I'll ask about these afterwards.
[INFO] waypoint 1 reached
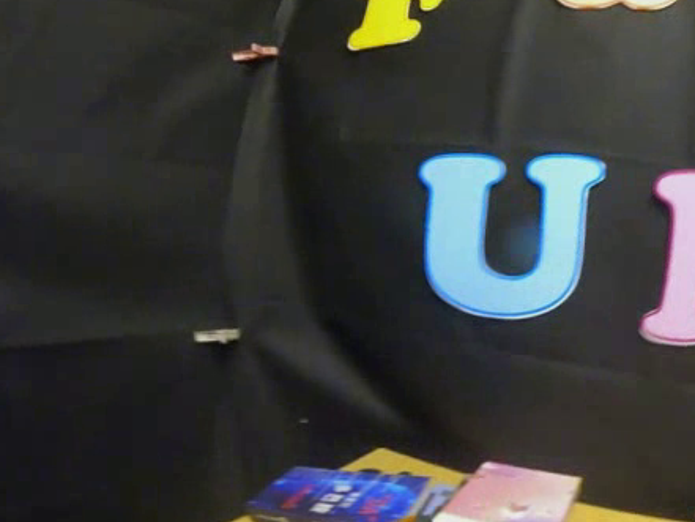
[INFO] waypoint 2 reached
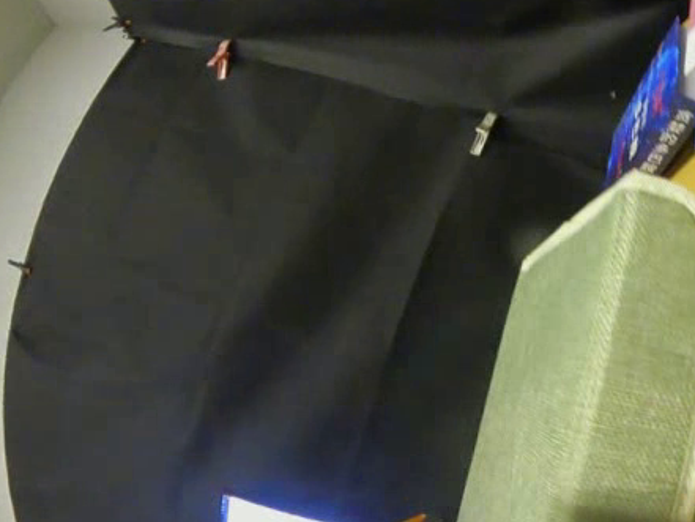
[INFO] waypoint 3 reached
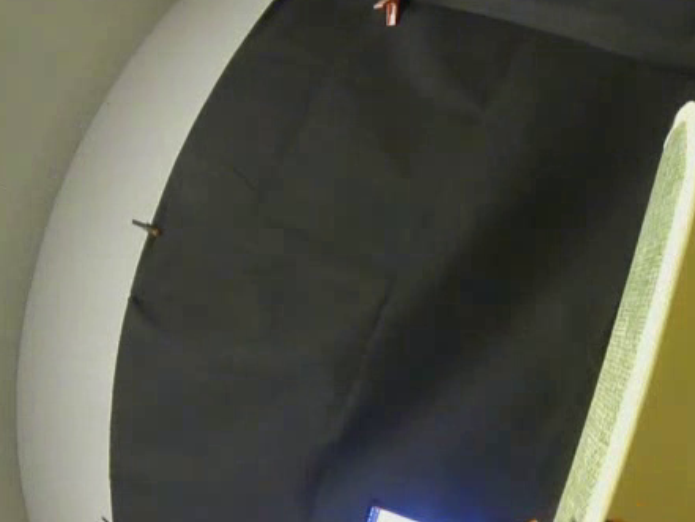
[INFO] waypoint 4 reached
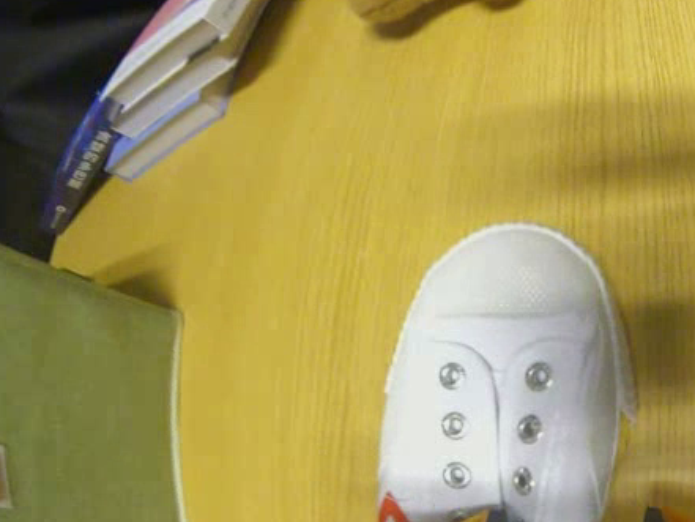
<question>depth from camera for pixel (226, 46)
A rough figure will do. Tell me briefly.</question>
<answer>Maybe 15 inches.</answer>
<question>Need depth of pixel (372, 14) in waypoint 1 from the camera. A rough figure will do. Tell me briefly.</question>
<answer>It's 47 inches away.</answer>
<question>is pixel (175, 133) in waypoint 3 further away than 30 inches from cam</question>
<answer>Yes.</answer>
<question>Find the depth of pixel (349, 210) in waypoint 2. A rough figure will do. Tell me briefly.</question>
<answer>The camera is 46 inches from pixel (349, 210) in waypoint 2.</answer>
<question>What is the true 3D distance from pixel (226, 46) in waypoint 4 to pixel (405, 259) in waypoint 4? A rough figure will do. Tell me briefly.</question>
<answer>Roughly 11 inches.</answer>
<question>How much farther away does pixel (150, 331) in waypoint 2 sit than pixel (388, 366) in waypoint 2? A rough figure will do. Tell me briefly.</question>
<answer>About 6 inches.</answer>
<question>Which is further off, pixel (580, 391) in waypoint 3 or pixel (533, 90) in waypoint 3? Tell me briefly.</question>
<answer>That's pixel (533, 90) in waypoint 3.</answer>
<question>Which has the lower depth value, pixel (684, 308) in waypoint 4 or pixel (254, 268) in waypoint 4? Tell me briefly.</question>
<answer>Pixel (684, 308) in waypoint 4.</answer>
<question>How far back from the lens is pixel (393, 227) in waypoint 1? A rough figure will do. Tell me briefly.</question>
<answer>I'd estimate 43 inches.</answer>
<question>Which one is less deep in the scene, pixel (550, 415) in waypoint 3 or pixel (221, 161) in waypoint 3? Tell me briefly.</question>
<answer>Pixel (550, 415) in waypoint 3 is the nearer one.</answer>
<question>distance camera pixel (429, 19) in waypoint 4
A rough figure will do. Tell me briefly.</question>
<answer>The depth is 13 inches.</answer>
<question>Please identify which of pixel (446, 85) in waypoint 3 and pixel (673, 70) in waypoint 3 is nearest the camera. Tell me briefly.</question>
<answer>Pixel (673, 70) in waypoint 3 is the nearer one.</answer>
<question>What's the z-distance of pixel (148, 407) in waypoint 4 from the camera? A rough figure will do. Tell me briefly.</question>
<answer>About 13 inches.</answer>
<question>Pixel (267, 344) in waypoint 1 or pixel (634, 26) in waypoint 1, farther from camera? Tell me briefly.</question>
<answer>It's pixel (267, 344) in waypoint 1.</answer>
